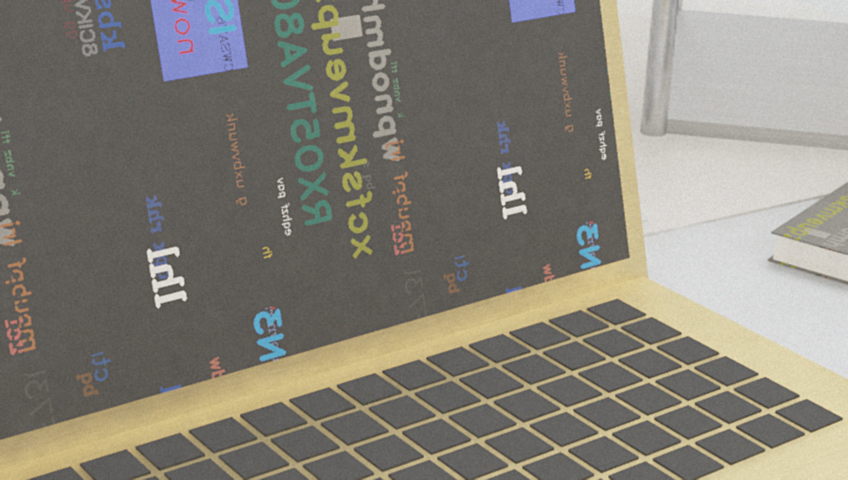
Query: Distance of the surface at column 206, row 322 from the lens?
[A] 53.6 cm
[B] 102.9 cm
Result: A
Query: Estimate, in the real 3D scene, the distance from the surface at column 219, row 258 to the surface at column 631, row 404.
[A] 7.5 cm
[B] 28.6 cm
[C] 55.9 cm
[D] 14.7 cm
Result: D
Query: How far is the surface at column 775, row 43 from where the picture was taken?
[A] 53.5 cm
[B] 98.0 cm
Result: B
Query: How much distance separates the camera from the surface at column 631, row 364?
[A] 57.6 cm
[B] 112.5 cm
Result: A
